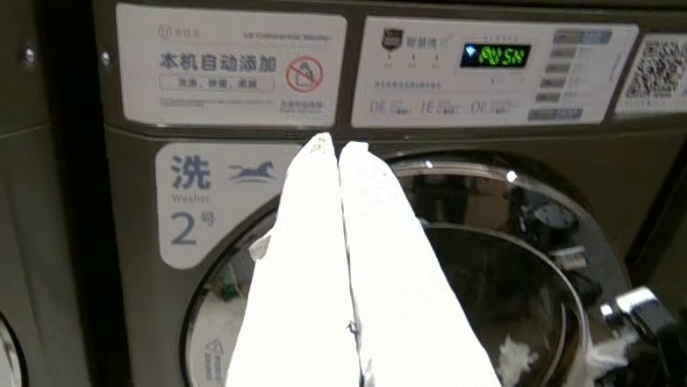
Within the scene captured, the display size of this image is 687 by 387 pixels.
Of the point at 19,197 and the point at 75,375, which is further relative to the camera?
the point at 75,375

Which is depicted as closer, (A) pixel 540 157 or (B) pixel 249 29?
(B) pixel 249 29

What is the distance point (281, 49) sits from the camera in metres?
0.512

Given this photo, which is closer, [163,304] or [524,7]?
[524,7]

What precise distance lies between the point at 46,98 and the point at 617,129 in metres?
0.607

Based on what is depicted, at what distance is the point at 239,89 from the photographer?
527 mm

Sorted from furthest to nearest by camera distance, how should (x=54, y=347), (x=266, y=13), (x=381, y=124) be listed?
(x=54, y=347) > (x=381, y=124) > (x=266, y=13)

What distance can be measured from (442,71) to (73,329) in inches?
21.01

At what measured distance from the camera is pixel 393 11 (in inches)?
20.34

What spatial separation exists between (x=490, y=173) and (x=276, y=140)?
23.9cm

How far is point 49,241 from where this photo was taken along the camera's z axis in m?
0.601

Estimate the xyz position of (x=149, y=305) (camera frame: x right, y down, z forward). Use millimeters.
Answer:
(-233, 134, 664)

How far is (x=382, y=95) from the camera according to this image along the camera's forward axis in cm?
56.1

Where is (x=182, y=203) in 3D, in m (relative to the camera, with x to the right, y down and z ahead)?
(-0.170, 0.010, 0.586)

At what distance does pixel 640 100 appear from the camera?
0.659 meters

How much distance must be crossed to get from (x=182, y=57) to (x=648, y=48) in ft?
1.545

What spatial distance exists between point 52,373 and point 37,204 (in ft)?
0.850

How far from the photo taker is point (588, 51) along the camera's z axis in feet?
1.954

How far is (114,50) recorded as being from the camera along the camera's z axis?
494mm

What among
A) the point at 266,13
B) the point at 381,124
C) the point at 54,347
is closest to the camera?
the point at 266,13

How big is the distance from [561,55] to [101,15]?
1.436 ft

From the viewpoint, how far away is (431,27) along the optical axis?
53.2 cm

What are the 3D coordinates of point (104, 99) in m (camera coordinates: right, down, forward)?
(-0.229, -0.090, 0.527)
